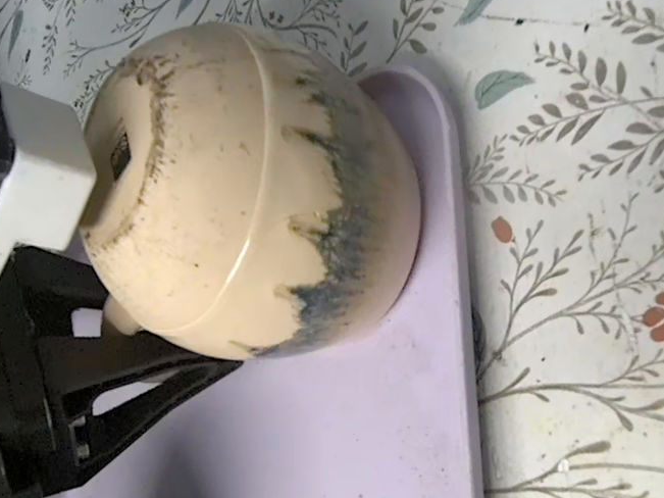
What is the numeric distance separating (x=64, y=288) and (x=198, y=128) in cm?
10.2

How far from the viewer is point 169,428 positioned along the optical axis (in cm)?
33.1

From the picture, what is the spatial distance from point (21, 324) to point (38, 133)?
0.07 meters

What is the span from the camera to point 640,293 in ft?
0.62

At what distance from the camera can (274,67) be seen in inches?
8.31

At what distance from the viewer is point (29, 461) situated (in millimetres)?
237

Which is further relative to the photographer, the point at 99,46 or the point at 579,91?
the point at 99,46

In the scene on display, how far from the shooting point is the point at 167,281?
0.20m

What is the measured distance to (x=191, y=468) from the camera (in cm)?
31.5

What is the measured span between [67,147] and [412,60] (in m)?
0.13

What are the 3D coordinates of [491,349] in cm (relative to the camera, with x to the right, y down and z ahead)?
(5.3, 3.2, 22.1)

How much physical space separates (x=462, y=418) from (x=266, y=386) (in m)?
0.10

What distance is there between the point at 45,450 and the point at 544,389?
0.536 ft

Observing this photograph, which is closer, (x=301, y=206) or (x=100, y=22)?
(x=301, y=206)

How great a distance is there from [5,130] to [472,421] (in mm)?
147

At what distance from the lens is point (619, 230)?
0.651ft

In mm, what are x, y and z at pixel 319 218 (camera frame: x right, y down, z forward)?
(-2, -7, 206)

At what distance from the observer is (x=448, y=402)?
0.739 ft

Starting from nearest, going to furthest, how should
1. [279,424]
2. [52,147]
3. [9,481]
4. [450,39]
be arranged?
[52,147] → [9,481] → [450,39] → [279,424]

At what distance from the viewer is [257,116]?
202 mm

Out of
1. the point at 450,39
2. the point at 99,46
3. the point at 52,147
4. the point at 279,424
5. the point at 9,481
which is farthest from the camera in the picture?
the point at 99,46

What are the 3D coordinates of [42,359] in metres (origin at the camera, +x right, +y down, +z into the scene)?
(-0.093, 0.036, 0.240)
